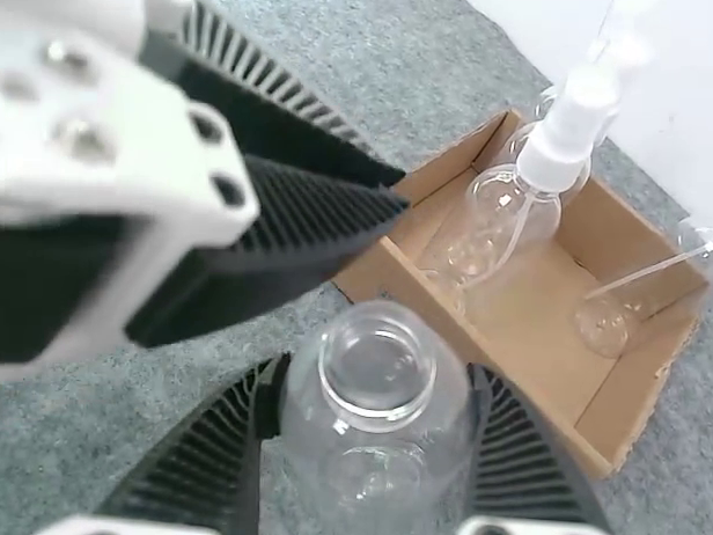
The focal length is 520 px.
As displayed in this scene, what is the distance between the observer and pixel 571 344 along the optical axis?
0.336m

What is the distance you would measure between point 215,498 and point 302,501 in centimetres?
17.0

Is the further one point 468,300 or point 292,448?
point 468,300

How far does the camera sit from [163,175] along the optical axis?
6.4 cm

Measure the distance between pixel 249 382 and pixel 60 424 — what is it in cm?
15.8

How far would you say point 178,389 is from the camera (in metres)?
0.252

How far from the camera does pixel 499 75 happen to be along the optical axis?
50.9 cm

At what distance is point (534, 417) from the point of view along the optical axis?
104mm

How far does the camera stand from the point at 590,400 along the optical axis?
1.046 ft

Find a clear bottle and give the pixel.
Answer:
(374, 447)

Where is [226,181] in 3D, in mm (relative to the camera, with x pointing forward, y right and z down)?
(80, -20, -13)

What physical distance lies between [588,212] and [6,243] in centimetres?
35.7

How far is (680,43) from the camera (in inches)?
17.08

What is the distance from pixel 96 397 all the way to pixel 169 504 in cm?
18.3

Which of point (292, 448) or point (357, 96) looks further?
point (357, 96)

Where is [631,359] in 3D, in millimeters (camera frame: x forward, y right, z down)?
(322, 171, 57)

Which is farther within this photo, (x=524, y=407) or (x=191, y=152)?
(x=524, y=407)

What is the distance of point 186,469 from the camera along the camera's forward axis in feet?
0.293
